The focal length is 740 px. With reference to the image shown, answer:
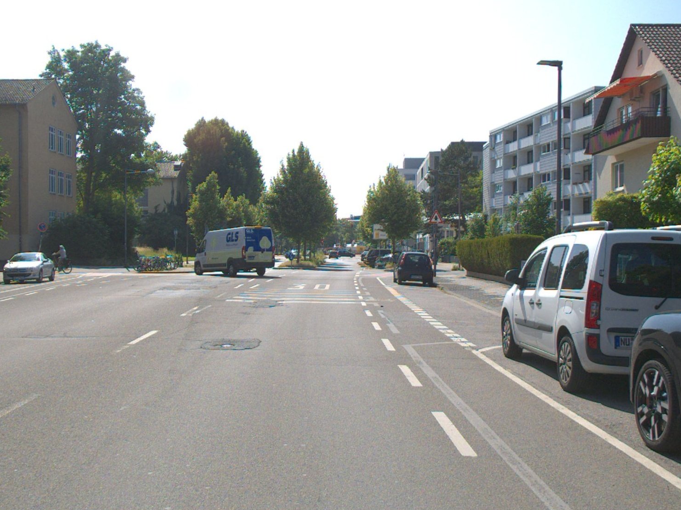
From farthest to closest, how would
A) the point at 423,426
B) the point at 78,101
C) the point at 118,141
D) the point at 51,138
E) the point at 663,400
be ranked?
the point at 78,101 > the point at 118,141 > the point at 51,138 > the point at 423,426 > the point at 663,400

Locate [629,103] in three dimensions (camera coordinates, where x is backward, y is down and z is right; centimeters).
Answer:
(-3824, -734, 1464)

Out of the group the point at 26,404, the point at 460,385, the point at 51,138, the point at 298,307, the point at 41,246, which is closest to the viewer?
the point at 26,404

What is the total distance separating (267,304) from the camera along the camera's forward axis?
1979 cm

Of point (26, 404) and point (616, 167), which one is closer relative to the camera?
point (26, 404)

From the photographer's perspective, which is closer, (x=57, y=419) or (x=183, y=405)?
(x=57, y=419)

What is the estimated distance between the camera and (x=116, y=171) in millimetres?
71250

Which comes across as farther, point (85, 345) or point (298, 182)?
point (298, 182)

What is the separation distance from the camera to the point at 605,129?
4120cm

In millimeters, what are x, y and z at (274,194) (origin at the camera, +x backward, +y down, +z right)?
(-62053, -4803, -5562)

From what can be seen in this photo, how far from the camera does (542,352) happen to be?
9.86 metres

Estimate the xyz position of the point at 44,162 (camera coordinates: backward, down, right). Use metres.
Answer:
(-63.35, -7.62, -25.49)

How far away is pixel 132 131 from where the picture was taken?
7108 centimetres

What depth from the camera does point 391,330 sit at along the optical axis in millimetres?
14378

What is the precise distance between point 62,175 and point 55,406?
214ft

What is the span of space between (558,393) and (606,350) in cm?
70

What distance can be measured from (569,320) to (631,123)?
28.4 metres

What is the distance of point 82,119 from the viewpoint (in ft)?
244

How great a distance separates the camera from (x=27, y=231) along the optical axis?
197 ft

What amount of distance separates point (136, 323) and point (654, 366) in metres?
11.1

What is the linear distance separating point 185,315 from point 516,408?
34.7 feet

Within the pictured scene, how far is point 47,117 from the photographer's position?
6370 cm

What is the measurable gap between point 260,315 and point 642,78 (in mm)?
24989
